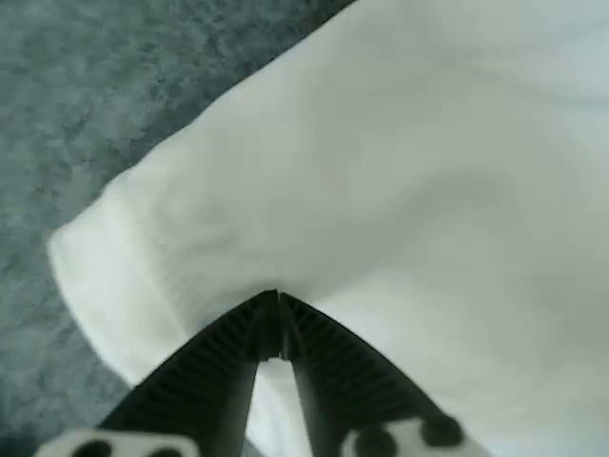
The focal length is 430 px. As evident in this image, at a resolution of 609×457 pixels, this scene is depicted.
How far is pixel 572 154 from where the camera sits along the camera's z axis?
12.4 centimetres

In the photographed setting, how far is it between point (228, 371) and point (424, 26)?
108mm

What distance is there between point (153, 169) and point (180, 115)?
0.019 m

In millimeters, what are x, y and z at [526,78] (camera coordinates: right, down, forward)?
(63, -42, 121)

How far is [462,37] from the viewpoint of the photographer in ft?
0.396

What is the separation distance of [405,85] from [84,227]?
0.371 feet

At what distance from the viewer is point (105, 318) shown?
153 mm

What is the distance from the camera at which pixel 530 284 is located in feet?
0.438

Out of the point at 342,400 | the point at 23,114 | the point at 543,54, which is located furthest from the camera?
the point at 23,114

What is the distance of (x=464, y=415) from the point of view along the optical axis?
0.150m

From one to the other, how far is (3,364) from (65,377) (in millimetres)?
25

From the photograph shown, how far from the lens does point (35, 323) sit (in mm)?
155

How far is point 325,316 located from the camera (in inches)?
5.18

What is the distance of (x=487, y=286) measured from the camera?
0.138 metres

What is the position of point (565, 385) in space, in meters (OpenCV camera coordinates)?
(0.086, 0.051, 0.141)

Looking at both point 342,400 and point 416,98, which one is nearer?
point 342,400

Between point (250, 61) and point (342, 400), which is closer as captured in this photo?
point (342, 400)

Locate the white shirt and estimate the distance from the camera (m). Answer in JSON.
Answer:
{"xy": [381, 190], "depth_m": 0.133}
